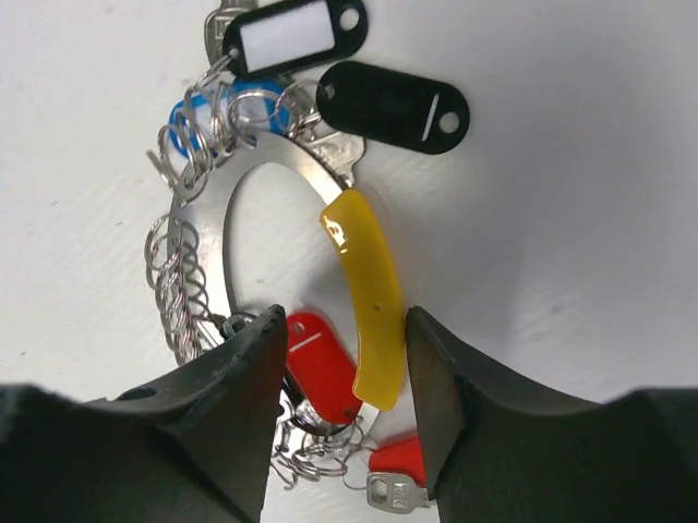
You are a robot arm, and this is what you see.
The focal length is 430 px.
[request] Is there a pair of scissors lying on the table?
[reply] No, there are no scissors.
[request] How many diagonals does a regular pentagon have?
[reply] A regular pentagon has five diagonals.
[request] Which sits further from the lens, pixel [209, 306] or the spot near [364, 283]?
[reply] Pixel [209, 306]
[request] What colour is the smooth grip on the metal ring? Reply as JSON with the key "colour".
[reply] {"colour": "yellow"}
[request] What is the true 3D distance from the spot near [364, 283] to pixel [536, 300]?
[reply] About 2.2 inches
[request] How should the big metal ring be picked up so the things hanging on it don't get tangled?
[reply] Grip its coated section and lift slowly.
[request] Camera distance of pixel [642, 347]?
[reply] About 5.3 inches
